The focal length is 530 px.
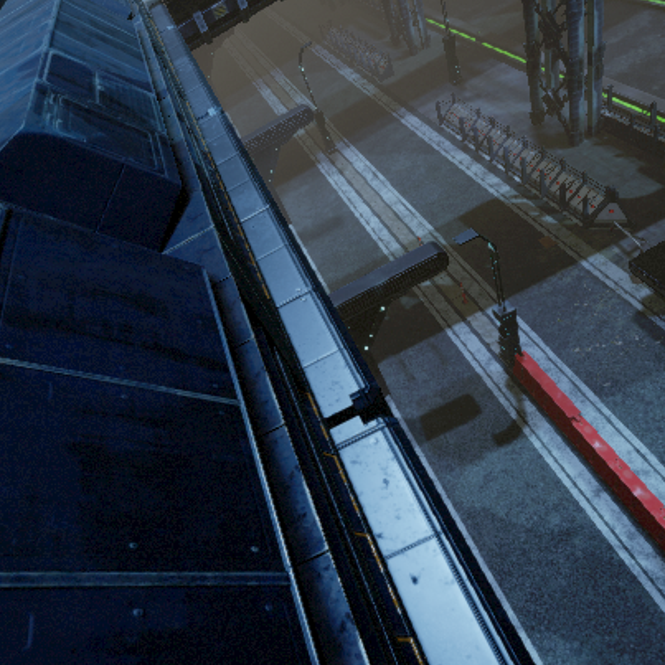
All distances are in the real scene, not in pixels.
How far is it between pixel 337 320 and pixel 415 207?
2102 centimetres

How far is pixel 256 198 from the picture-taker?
5.67 meters

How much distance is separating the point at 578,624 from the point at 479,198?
16.1 metres

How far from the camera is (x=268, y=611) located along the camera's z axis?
4.34ft

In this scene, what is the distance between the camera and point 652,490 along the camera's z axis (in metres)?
13.9

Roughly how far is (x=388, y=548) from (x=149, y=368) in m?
1.77

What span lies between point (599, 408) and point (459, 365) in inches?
164

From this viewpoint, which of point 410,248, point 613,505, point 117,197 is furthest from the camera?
point 410,248

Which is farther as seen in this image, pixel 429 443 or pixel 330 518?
pixel 429 443

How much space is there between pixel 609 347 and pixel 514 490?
542 centimetres

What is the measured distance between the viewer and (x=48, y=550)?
1125mm

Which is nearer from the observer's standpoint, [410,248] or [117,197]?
[117,197]

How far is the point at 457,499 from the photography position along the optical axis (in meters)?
15.2

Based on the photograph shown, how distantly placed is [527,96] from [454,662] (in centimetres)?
2871

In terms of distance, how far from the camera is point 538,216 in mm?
21222

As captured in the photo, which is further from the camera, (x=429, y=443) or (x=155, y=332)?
(x=429, y=443)

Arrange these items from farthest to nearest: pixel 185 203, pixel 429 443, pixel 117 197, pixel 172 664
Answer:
1. pixel 429 443
2. pixel 185 203
3. pixel 117 197
4. pixel 172 664

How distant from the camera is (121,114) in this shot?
3.69 meters

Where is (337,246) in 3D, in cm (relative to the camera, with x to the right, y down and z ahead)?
(10, -389, 2419)

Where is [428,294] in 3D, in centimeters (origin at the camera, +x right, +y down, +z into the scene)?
(349, -143, 2049)

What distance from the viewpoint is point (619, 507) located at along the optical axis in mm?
13886

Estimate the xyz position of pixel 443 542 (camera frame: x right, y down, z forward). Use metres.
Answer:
(0.56, 1.09, 2.81)

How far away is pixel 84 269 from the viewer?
6.60 feet
